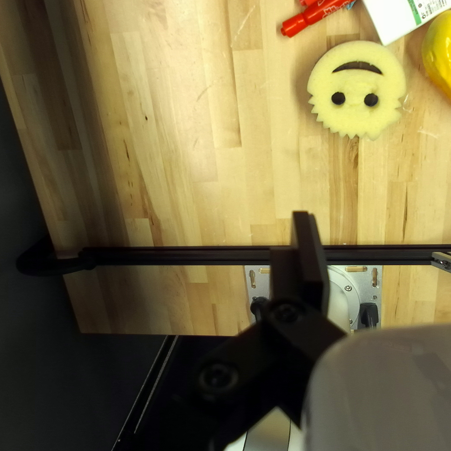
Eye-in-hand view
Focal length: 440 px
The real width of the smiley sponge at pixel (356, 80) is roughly 9.6 cm.
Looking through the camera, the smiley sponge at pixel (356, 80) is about 46.6 cm away.
